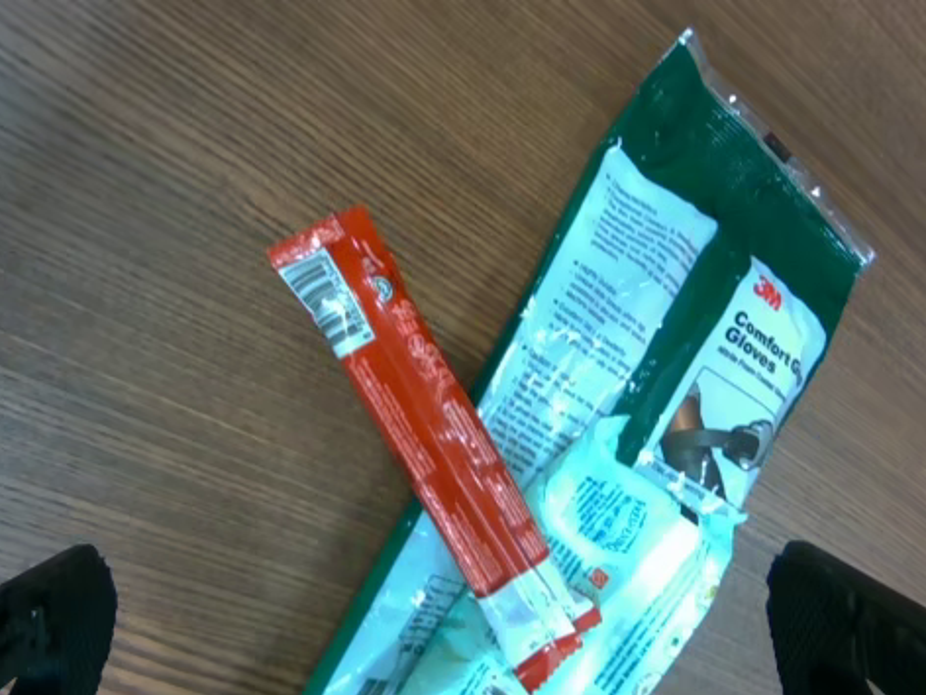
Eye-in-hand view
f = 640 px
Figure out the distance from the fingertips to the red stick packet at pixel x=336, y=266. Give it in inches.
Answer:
4.7 in
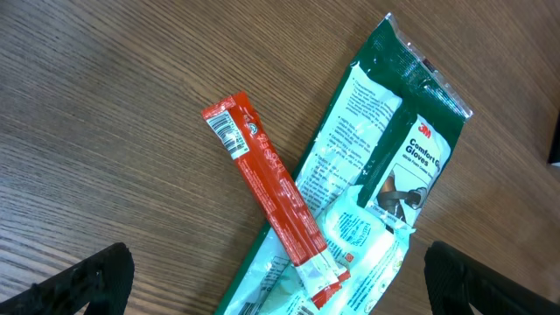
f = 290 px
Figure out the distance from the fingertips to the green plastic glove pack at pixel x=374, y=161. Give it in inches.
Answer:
6.2 in
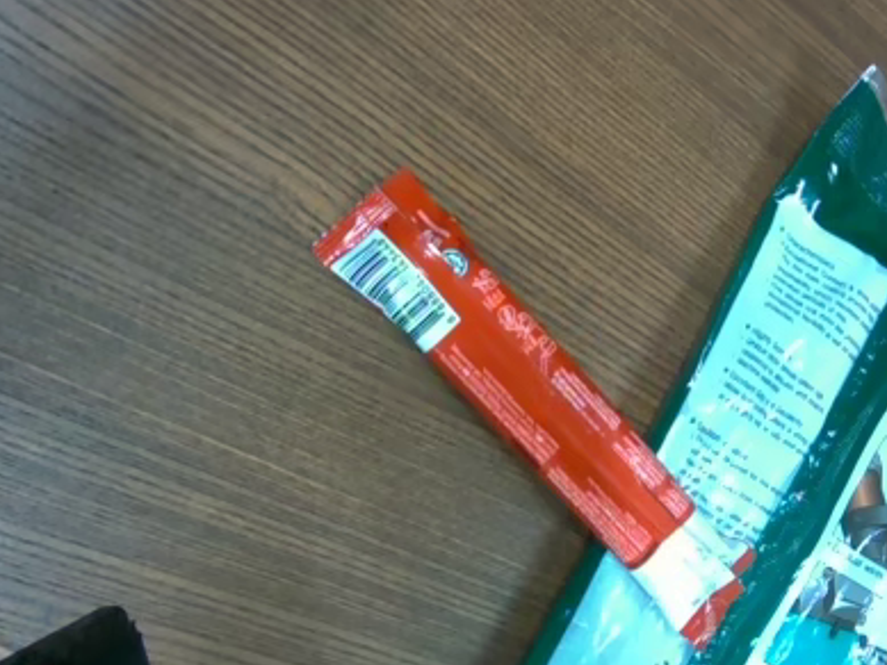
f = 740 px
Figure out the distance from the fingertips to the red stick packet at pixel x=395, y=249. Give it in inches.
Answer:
4.9 in
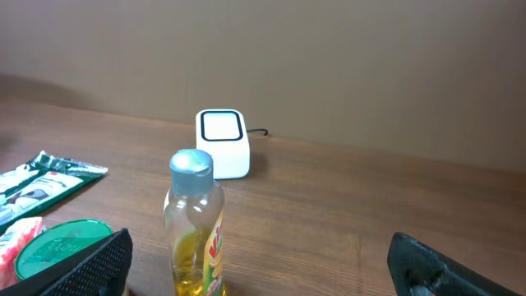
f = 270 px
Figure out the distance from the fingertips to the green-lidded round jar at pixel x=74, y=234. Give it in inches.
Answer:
8.2 in
